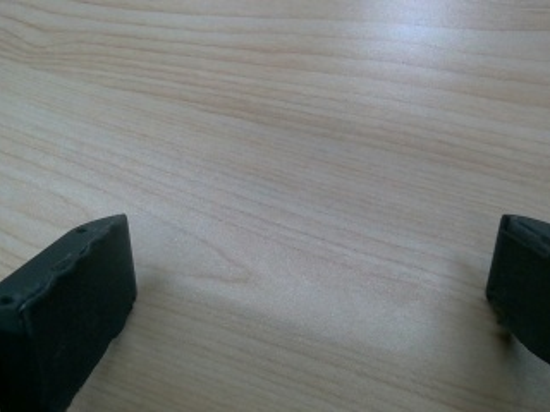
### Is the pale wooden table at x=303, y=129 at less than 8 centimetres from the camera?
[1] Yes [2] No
[2]

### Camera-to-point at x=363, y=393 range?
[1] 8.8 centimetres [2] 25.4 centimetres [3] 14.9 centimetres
[1]

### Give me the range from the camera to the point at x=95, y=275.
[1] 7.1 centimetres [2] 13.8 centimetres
[1]

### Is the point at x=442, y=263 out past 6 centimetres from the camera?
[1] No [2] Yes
[2]

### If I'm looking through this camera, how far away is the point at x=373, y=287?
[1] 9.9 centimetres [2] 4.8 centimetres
[1]

